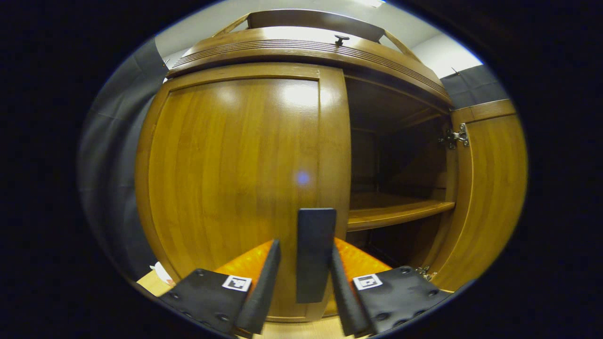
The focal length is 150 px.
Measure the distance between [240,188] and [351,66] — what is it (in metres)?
0.233

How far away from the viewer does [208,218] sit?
133 mm

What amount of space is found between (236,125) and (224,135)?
0.055 feet

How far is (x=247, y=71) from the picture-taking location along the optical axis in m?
0.139

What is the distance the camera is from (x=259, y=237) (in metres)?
0.140

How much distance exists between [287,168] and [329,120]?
7.2 cm

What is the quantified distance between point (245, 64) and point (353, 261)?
0.264 m

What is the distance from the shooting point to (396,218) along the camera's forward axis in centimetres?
17.2

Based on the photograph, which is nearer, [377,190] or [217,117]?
[217,117]

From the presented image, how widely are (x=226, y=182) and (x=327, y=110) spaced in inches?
5.35

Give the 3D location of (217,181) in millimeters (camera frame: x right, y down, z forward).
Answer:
(-84, 11, 136)

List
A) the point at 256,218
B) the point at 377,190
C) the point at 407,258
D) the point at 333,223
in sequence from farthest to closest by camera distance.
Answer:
the point at 377,190, the point at 407,258, the point at 256,218, the point at 333,223

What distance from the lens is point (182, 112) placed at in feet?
0.422

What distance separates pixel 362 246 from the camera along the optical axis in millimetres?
518

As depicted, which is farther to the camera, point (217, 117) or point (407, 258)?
point (407, 258)

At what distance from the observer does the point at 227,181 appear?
13.7 centimetres

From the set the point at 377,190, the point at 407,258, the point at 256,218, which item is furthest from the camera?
the point at 377,190

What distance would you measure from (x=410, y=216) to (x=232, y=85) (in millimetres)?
317

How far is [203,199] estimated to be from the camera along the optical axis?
0.133 m

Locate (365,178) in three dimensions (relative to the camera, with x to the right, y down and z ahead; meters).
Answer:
(0.243, 0.027, 0.528)

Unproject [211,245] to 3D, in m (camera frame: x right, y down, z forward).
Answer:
(-0.103, 0.097, 0.132)

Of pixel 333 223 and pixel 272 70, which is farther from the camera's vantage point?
pixel 272 70

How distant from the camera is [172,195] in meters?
0.126
